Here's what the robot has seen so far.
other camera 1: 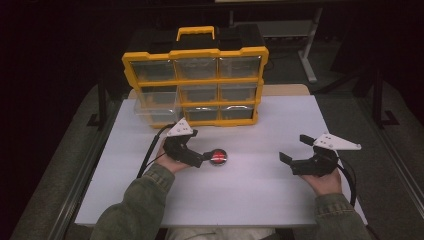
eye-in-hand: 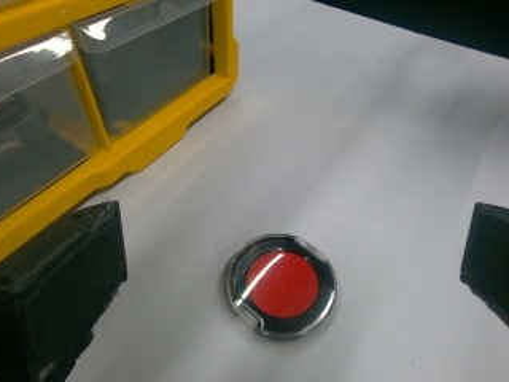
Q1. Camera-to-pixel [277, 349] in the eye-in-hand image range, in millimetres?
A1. About 181 mm.

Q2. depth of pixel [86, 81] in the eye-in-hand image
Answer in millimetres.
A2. About 197 mm.

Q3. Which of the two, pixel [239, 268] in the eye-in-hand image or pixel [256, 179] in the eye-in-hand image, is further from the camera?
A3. Pixel [256, 179] in the eye-in-hand image.

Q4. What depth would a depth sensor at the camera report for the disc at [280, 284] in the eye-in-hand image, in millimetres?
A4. About 194 mm.

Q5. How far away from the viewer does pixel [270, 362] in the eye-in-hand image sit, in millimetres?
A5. About 176 mm.

